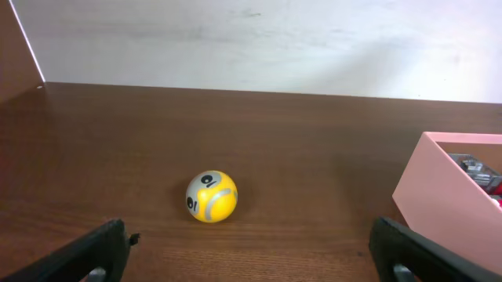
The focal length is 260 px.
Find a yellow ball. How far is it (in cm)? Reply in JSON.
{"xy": [212, 191], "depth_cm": 27.4}
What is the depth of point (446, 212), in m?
0.241
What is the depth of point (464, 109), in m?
0.571
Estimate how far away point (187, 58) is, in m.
0.587
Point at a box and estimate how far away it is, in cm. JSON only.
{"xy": [450, 211], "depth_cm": 23.6}
